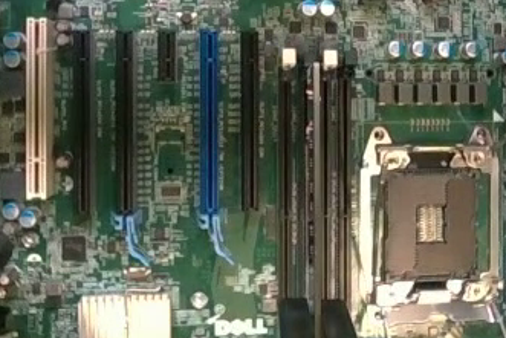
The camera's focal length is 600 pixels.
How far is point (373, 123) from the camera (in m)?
0.32
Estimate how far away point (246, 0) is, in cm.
30.9
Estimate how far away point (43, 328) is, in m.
0.29
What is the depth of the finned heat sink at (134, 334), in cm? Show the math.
True size: about 4.4 cm
Endpoints: (78, 334), (170, 334)
Size in the image = 170 - 78 = 92 px
Depth = focal length * true size / size in the image = 600 * 4.4 / 92 = 28.7 cm
